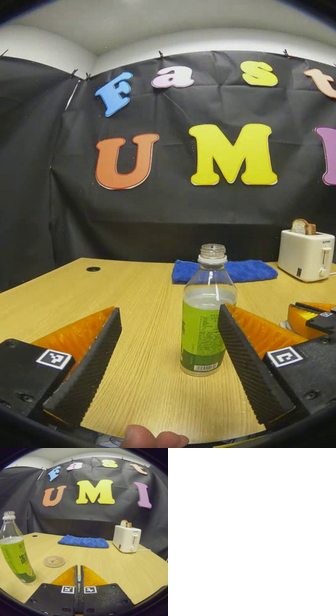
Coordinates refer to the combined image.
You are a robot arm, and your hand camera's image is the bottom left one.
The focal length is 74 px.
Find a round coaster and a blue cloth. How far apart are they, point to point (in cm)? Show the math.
Round coaster: pixel (54, 561), depth ≈ 26.5 cm
Blue cloth: pixel (83, 541), depth ≈ 52.4 cm
Difference in the image plane ≈ 13.9 cm
Depth difference = 52.4 − 26.5 = 25.9 cm
Straight-line distance = √(difference in the image plane² + depth difference²) = √(13.9² + 25.9²) = 29.4 cm
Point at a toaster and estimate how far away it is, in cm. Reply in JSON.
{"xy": [126, 538], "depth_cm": 36.1}
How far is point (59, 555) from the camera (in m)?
0.330
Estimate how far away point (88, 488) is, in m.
0.612
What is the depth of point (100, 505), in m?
0.598
